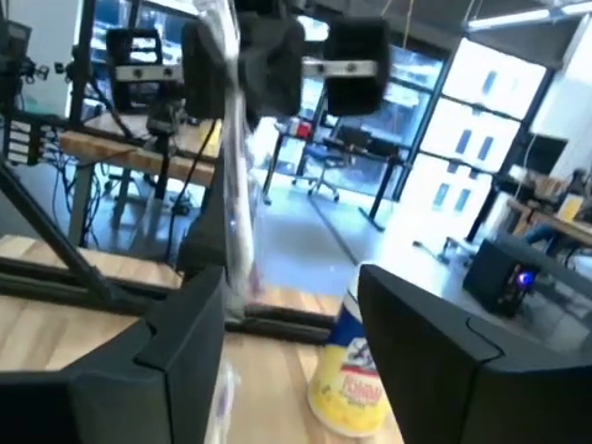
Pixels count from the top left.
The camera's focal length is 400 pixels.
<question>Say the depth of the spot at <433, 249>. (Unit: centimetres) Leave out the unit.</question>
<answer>417.8</answer>
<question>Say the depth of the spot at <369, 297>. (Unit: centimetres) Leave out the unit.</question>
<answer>10.1</answer>
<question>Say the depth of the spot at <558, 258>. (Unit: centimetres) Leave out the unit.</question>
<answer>333.6</answer>
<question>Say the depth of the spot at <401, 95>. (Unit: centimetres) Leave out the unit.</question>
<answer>472.5</answer>
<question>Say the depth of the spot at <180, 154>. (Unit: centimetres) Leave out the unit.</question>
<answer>152.2</answer>
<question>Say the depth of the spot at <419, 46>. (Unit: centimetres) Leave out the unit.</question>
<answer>454.7</answer>
